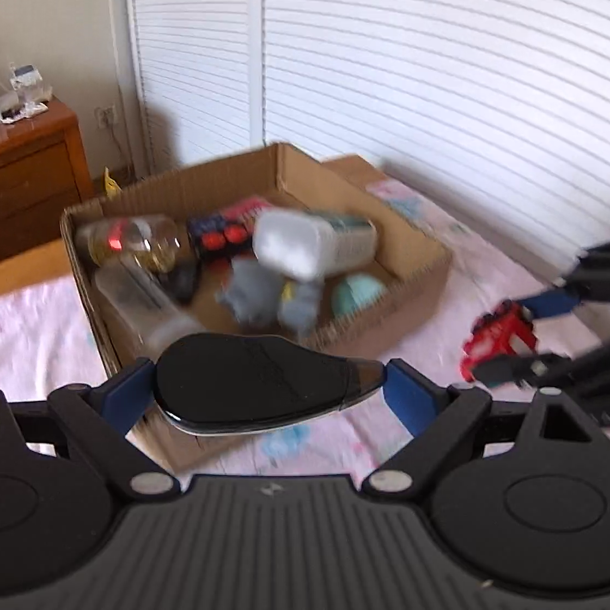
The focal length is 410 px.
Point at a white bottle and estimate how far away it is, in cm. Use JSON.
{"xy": [301, 244], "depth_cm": 29.4}
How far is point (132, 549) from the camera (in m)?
0.043
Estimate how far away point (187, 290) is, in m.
0.328
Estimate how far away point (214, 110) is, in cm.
103.2
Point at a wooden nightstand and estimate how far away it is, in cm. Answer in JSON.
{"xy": [4, 190], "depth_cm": 90.6}
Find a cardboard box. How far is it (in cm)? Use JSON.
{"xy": [401, 311], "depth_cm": 27.4}
